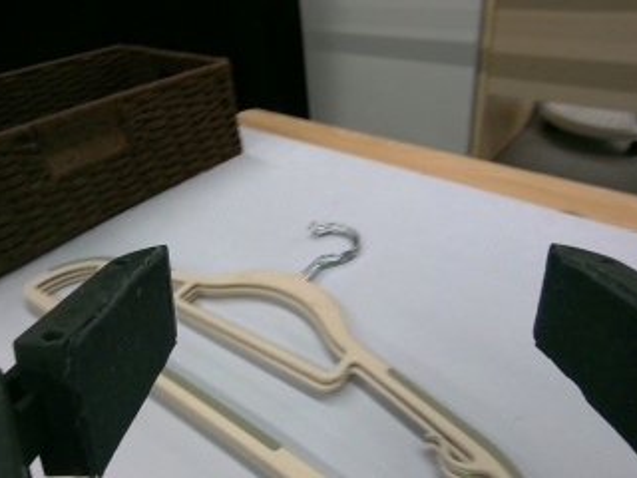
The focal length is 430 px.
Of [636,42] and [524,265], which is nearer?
[524,265]

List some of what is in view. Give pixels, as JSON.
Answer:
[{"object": "hanger", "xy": [293, 303]}]

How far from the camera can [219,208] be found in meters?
0.47

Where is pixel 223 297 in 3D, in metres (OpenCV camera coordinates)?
(-0.077, 0.048, 0.352)

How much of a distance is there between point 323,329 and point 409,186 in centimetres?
21.5

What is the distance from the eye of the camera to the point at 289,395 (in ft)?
0.90

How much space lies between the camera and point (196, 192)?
50.1cm

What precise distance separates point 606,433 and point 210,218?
370 mm

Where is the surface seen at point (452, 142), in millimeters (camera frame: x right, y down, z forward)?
(488, -351, 1574)

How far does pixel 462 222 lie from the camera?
0.40m

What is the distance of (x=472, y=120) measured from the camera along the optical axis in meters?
1.49

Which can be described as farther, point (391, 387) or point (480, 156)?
point (480, 156)

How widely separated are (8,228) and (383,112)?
4.808ft

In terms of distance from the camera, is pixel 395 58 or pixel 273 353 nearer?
pixel 273 353

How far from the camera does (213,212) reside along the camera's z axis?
462 millimetres

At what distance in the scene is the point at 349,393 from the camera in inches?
10.65

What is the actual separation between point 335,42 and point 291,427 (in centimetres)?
161.8

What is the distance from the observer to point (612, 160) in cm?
160.5
